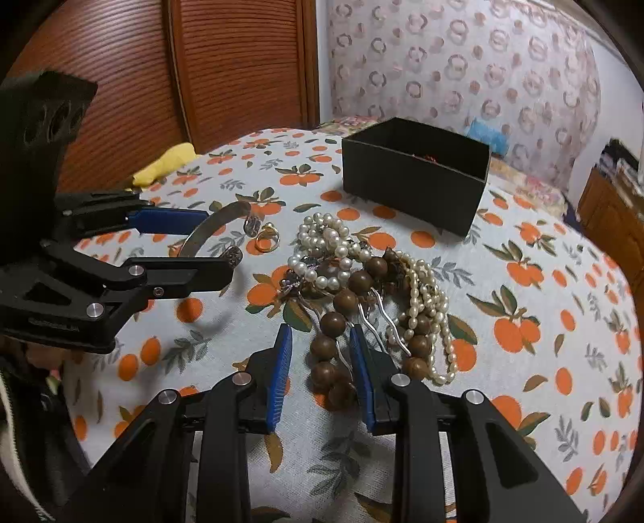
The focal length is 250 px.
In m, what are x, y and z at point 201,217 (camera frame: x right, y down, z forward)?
(-0.083, -0.038, 0.155)

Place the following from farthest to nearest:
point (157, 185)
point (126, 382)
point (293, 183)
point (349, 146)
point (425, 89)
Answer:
point (425, 89) → point (157, 185) → point (293, 183) → point (349, 146) → point (126, 382)

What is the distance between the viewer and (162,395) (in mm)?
62

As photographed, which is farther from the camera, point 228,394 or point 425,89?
point 425,89

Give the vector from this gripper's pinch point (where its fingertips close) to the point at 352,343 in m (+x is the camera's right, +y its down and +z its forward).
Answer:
(0.014, -0.003, -0.017)

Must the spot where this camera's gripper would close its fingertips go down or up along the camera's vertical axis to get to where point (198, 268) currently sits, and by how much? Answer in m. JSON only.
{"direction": "up", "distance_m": 0.038}

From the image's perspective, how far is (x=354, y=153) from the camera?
199 mm

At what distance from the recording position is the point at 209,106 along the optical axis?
72.5 cm

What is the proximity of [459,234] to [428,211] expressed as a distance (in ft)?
0.11

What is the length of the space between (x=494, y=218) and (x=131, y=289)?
29.4 centimetres

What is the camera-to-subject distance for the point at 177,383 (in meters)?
0.12

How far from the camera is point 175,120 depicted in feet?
2.20

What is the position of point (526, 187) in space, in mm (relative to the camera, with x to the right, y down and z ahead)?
(1021, -419, 862)

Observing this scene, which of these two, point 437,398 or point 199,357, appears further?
point 199,357

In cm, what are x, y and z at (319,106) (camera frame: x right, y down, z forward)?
(-1.4, -155.2, 195.5)

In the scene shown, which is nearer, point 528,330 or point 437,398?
point 437,398

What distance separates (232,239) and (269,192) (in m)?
0.08

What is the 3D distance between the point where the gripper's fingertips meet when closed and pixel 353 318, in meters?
0.02

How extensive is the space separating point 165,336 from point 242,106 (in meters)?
1.06

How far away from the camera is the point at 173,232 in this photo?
0.15 meters

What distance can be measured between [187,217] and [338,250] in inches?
4.11

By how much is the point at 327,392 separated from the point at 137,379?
0.405 ft

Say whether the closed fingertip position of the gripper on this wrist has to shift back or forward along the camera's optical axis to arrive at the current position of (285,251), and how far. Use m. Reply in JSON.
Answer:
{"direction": "forward", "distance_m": 0.058}

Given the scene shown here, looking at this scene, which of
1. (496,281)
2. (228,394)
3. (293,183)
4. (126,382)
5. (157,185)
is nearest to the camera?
(228,394)

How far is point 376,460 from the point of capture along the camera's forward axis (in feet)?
0.30

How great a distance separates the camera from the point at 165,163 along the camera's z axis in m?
0.52

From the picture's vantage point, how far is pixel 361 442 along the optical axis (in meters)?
0.10
